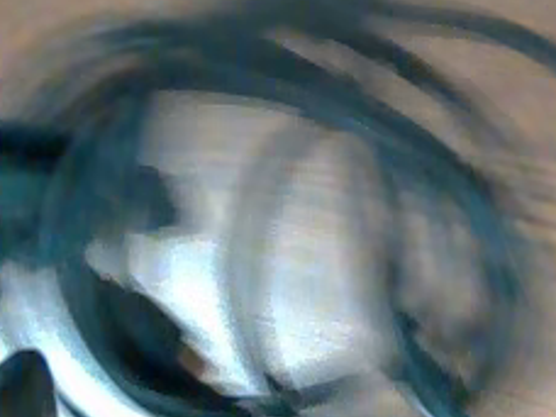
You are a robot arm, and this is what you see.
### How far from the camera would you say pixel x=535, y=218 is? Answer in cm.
I'd say 33.8cm.

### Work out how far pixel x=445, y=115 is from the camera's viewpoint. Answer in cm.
35.2cm, roughly.

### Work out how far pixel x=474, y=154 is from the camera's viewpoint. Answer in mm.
I'd estimate 348mm.

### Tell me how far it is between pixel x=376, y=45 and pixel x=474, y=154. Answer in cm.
approx 6.8cm

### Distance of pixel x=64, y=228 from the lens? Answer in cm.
Roughly 17.6cm.

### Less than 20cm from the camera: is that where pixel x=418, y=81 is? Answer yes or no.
no

